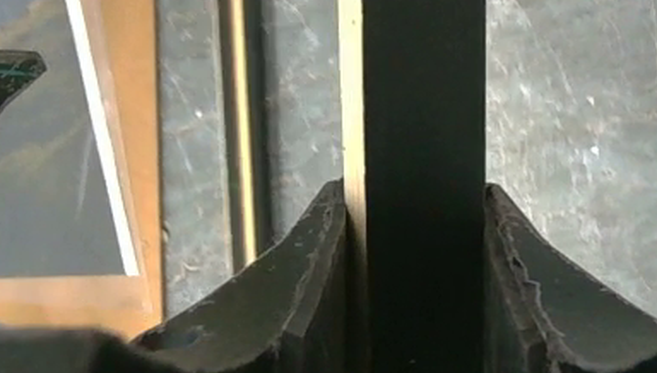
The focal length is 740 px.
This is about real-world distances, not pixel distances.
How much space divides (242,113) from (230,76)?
24mm

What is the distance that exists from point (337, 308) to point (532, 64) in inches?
11.03

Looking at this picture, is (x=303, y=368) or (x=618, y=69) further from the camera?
(x=618, y=69)

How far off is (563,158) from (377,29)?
0.269 m

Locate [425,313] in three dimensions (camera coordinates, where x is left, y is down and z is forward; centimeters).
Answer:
(-1.6, 2.0, 11.8)

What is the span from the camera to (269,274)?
0.320 feet

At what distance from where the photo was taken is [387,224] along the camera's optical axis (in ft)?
0.377

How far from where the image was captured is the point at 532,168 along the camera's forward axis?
363mm

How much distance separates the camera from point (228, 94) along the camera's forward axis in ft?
1.484

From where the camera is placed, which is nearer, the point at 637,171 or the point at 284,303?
the point at 284,303

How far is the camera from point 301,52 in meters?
0.418

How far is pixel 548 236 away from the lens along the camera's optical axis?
36.8 cm

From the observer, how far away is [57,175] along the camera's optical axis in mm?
547

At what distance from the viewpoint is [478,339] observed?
0.119m

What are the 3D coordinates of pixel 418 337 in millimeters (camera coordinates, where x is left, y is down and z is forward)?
(-14, 24, 118)

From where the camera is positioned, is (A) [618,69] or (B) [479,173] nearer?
(B) [479,173]

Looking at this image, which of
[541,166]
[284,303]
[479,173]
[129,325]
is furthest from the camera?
[129,325]

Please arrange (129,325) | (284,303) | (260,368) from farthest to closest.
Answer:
(129,325), (284,303), (260,368)

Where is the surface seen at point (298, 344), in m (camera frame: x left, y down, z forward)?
(0.003, 0.015, 0.075)

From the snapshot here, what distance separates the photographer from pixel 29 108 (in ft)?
1.786

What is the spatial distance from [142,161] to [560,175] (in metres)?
0.274

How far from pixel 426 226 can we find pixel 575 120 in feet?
0.836

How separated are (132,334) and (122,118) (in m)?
0.152
